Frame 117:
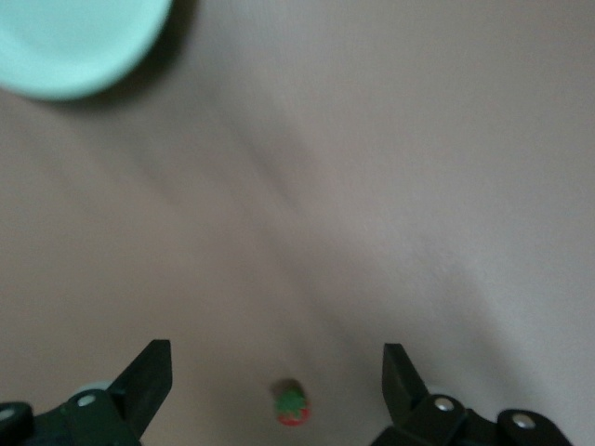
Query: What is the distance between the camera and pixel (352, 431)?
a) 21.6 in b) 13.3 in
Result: b
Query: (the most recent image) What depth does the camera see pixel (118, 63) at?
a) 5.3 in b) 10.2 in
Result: b
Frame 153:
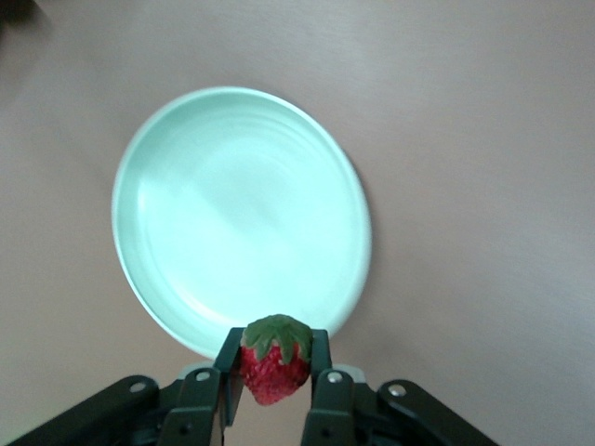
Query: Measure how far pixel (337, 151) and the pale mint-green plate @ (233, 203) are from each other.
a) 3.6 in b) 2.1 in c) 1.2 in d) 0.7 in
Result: a
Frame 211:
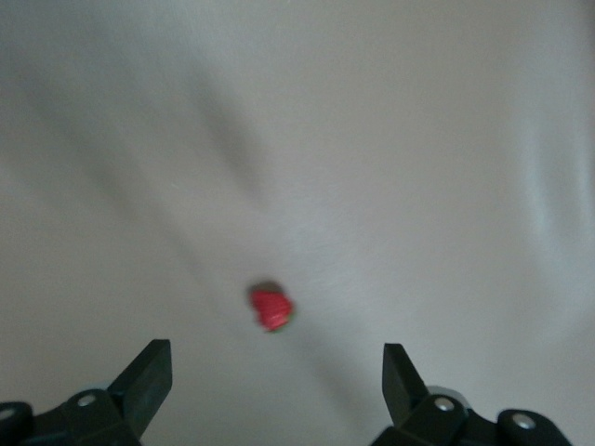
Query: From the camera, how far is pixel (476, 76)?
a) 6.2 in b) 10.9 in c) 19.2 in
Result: b
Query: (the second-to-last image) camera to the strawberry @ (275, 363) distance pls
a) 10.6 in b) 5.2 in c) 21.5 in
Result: b
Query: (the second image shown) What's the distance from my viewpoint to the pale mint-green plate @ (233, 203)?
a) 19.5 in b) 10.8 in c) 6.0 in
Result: b
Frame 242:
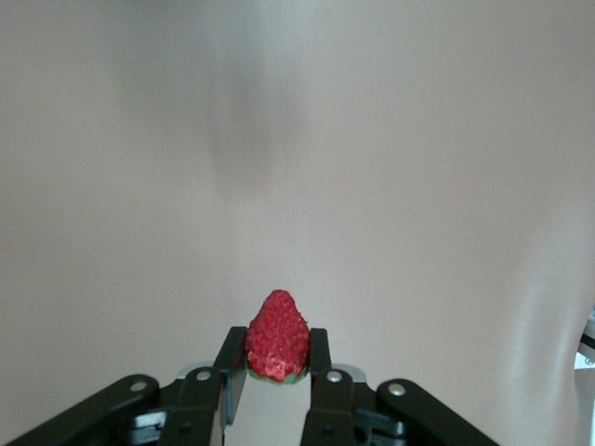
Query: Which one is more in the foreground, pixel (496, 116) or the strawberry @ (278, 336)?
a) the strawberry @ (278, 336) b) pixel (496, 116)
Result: a
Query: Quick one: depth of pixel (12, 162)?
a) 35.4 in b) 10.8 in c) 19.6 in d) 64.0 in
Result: b
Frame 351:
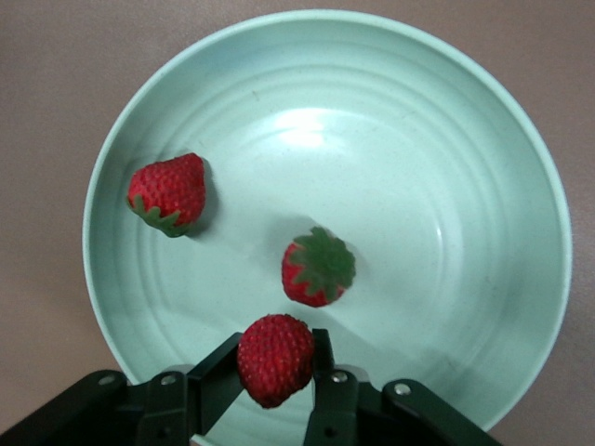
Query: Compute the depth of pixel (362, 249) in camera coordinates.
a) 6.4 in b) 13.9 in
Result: a
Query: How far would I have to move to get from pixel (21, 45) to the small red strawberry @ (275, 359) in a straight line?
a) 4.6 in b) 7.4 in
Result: b
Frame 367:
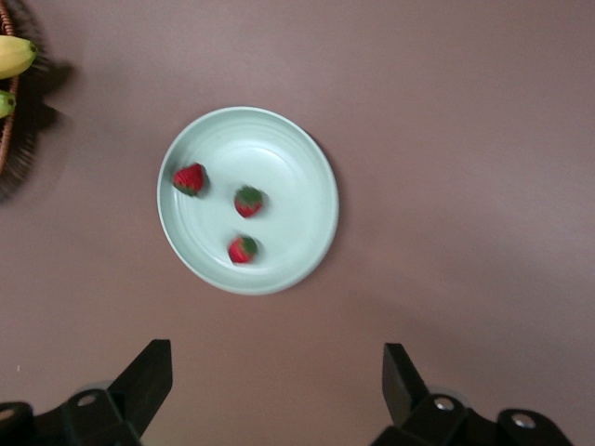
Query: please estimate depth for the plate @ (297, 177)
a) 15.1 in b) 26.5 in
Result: a
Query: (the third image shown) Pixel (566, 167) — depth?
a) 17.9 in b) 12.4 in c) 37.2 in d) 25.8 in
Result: b
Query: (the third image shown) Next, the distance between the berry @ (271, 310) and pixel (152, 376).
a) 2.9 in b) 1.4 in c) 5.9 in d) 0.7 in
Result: c
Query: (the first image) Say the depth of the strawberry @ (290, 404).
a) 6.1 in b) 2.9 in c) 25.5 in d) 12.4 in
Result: d
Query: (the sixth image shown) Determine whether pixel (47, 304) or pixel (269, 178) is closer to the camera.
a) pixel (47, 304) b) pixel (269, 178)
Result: b
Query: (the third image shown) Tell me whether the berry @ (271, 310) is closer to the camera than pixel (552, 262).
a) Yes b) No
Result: a
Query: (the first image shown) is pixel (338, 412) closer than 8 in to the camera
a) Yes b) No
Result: b
